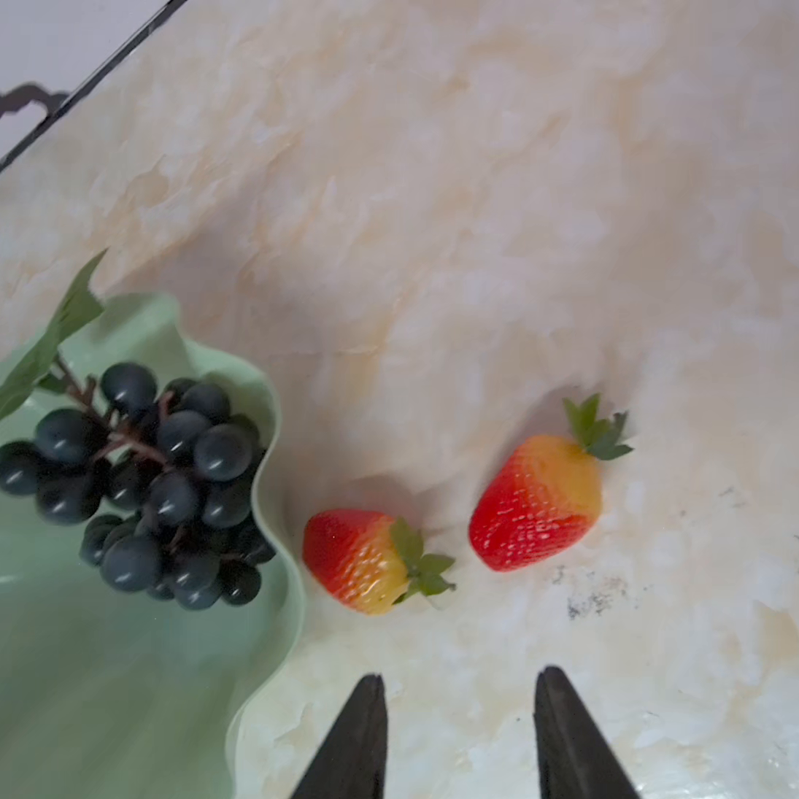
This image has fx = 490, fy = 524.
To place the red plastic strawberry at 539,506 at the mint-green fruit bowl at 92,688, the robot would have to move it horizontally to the left in the image.
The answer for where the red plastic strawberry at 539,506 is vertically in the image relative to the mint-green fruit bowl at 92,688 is up.
